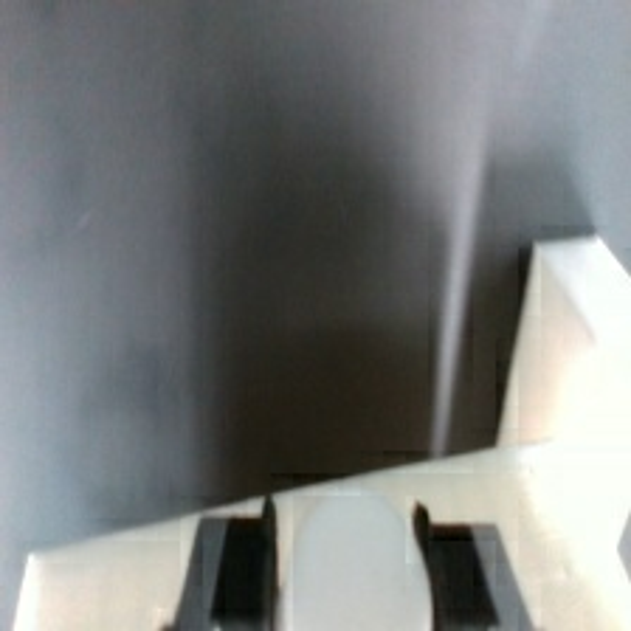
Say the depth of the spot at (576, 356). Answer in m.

Approx. 0.109 m.

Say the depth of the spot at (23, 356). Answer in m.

Approx. 0.109 m.

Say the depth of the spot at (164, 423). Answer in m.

Approx. 0.122 m.

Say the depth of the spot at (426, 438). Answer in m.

Approx. 0.141 m.

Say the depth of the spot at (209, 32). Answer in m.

Approx. 0.090 m.

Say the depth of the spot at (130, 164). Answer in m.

Approx. 0.097 m.

